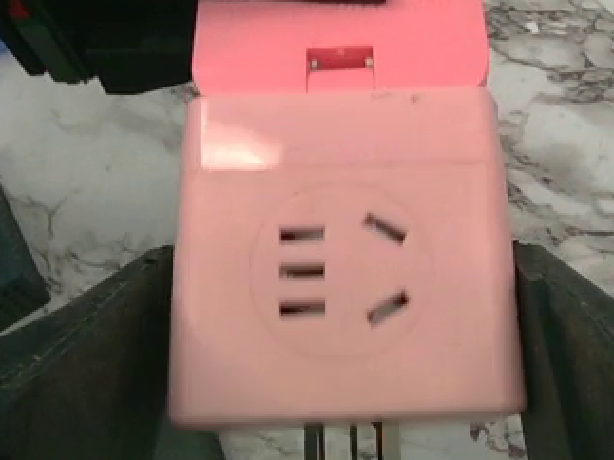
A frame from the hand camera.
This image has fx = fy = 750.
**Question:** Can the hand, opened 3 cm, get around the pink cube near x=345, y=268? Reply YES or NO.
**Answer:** NO

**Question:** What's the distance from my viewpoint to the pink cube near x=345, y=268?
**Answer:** 12.8 cm

